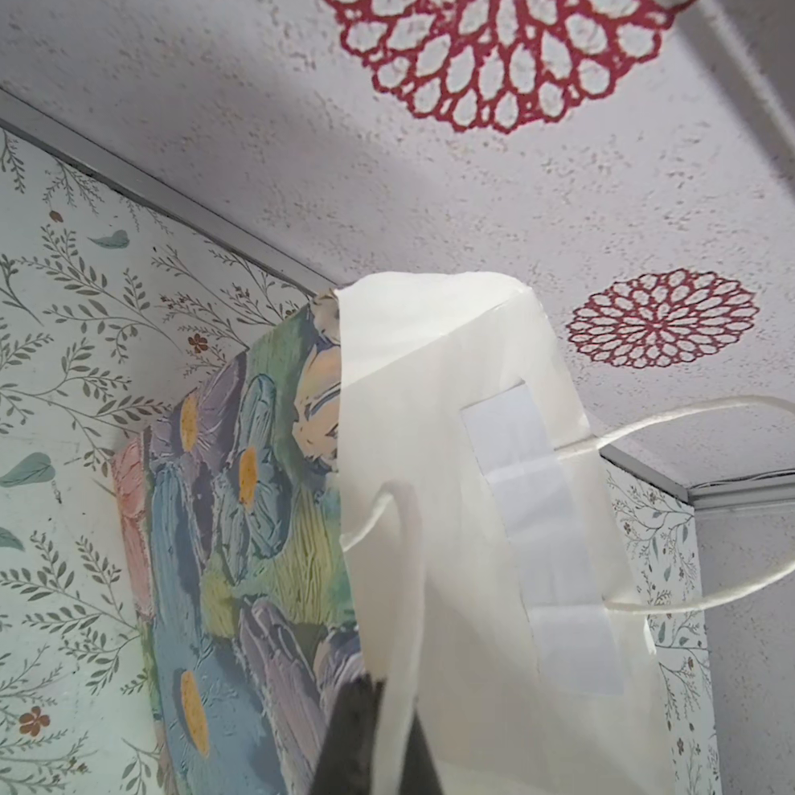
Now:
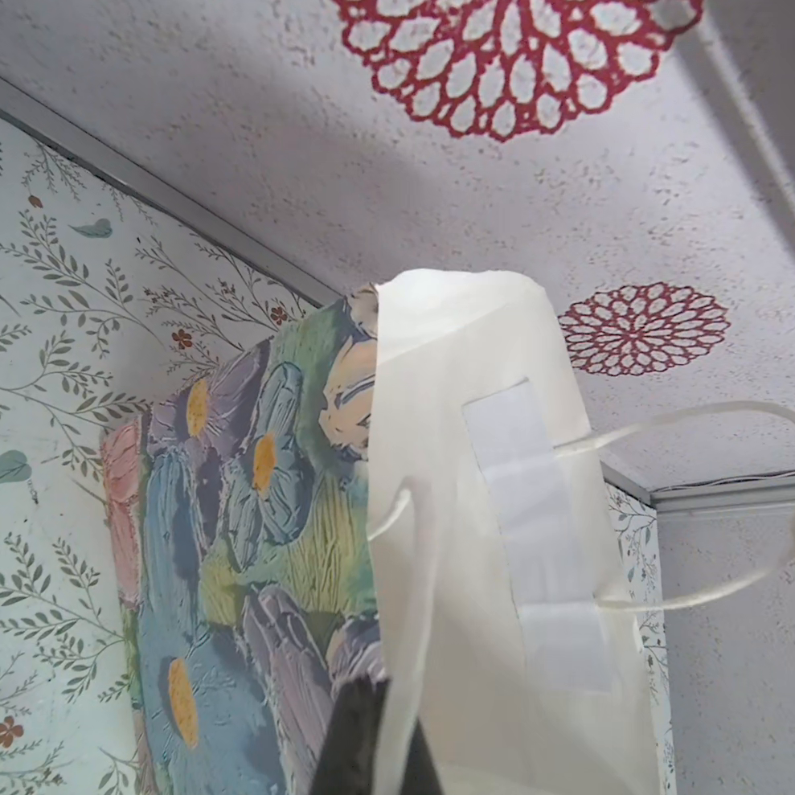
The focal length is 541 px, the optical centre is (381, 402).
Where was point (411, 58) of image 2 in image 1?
[410, 55]
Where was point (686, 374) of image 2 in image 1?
[715, 363]
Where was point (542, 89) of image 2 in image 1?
[542, 78]
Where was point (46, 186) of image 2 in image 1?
[66, 202]
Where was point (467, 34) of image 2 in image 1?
[463, 27]
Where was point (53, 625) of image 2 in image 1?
[77, 620]
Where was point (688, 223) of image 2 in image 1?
[705, 206]
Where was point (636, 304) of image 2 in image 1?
[657, 292]
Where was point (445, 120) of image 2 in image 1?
[448, 116]
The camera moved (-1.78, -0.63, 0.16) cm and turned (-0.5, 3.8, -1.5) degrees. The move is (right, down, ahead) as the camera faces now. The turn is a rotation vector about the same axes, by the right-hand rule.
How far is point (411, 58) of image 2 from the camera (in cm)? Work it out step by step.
Same point in image 1: (410, 55)
Lens distortion: small, but non-square pixels can throw off triangulation
Estimated depth ≈ 33.4 cm
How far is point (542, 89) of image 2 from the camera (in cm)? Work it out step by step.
Same point in image 1: (542, 78)
Lens distortion: small, but non-square pixels can throw off triangulation
Estimated depth ≈ 34.1 cm
